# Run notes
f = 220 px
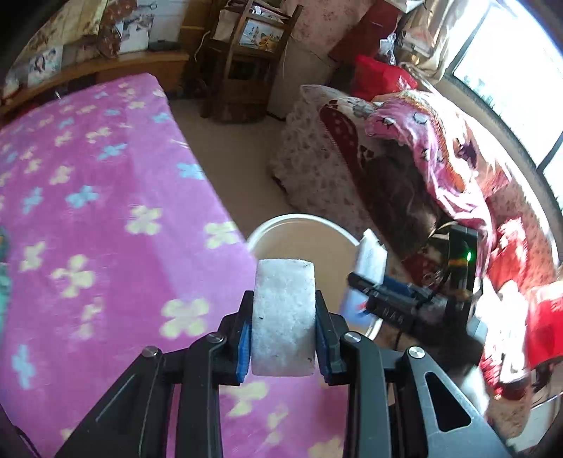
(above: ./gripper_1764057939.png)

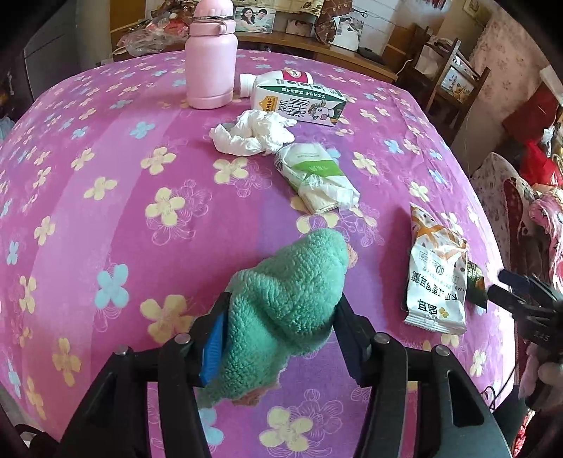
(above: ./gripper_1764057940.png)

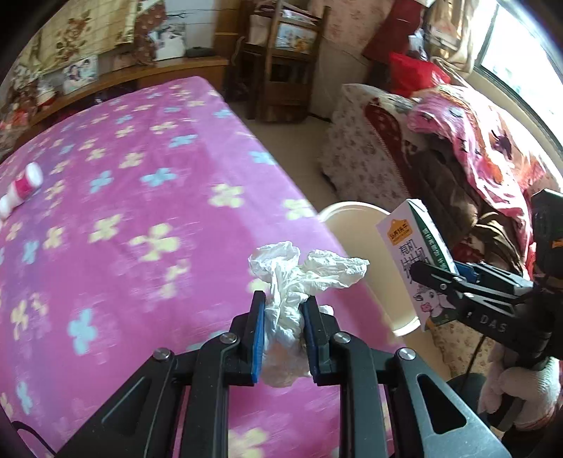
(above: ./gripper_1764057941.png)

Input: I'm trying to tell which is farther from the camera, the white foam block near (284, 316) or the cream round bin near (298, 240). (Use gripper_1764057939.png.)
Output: The cream round bin.
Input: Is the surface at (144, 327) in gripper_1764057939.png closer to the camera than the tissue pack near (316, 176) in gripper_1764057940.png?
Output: Yes.
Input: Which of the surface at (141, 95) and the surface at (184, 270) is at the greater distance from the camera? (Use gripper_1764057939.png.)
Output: The surface at (141, 95).
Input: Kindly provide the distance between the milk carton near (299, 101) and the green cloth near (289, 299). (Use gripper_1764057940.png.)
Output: 9.4 in.
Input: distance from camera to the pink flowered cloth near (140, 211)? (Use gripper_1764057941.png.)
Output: 7.8 in.
